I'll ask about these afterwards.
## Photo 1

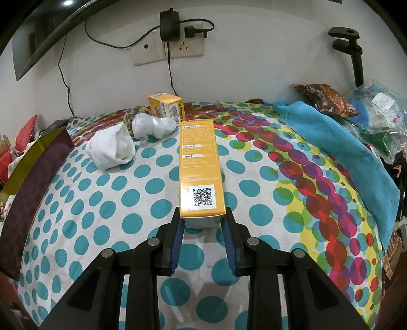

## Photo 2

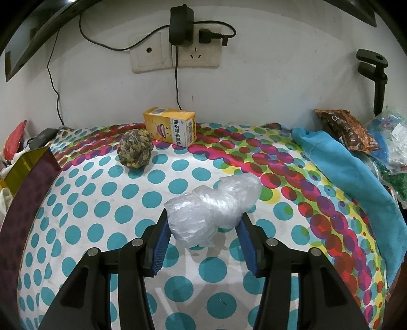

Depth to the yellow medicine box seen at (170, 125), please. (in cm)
23.0

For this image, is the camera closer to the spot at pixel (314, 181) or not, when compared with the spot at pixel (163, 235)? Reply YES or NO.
NO

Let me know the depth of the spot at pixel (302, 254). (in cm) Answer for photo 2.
6.4

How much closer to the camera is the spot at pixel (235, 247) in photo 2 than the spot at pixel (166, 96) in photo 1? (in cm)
12.9

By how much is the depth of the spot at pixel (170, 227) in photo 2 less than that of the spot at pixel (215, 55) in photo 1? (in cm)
17.8

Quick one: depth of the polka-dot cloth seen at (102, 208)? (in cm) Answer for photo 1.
15.9

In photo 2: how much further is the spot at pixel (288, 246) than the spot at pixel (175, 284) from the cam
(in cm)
2.0

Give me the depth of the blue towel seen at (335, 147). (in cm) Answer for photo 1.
17.6

